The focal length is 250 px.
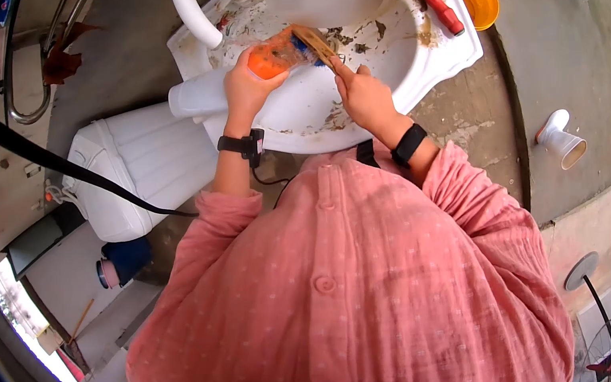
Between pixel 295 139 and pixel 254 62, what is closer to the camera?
pixel 254 62

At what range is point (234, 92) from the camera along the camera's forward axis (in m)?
0.344

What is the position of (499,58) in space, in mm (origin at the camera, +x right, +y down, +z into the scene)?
(924, -603, 757)

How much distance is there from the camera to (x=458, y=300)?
138mm

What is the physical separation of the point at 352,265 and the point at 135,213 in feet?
2.581

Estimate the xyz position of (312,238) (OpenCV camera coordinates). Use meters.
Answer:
(0.006, 0.042, 0.214)

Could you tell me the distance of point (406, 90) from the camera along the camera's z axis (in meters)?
0.389

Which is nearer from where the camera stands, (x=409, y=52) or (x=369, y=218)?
(x=369, y=218)

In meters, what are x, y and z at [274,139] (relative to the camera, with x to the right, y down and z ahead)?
(-0.064, -0.106, 0.497)

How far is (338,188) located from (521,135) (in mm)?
1233

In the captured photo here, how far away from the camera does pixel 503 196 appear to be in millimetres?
232

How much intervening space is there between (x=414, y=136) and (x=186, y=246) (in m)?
0.353

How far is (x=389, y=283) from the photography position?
0.165 meters

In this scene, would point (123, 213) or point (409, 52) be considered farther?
point (123, 213)

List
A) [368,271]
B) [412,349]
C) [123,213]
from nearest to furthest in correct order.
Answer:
[412,349] → [368,271] → [123,213]

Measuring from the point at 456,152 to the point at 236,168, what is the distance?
32.0 centimetres

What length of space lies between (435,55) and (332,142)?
26.3 centimetres

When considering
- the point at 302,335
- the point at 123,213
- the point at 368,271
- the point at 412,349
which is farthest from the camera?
the point at 123,213

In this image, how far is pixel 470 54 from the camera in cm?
31.0

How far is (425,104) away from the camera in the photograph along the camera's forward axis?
1029mm

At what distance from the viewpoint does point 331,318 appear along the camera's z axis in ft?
0.503

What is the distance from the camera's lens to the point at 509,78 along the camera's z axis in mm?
767

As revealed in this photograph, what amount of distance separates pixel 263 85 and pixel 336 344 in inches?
13.91
